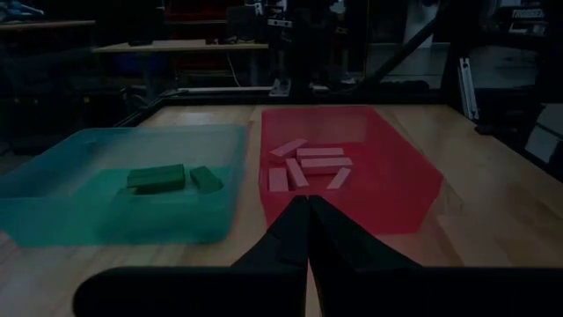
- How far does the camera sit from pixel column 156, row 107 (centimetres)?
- roughly 73.3 centimetres
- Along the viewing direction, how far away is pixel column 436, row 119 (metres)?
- roughly 0.614 metres
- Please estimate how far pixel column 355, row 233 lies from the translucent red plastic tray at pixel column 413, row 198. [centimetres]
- roughly 24.4 centimetres
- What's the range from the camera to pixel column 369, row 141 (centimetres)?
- roughly 49.4 centimetres
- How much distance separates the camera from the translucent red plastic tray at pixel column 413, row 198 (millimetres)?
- roughly 288 millimetres
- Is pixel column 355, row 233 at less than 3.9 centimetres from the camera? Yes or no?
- no
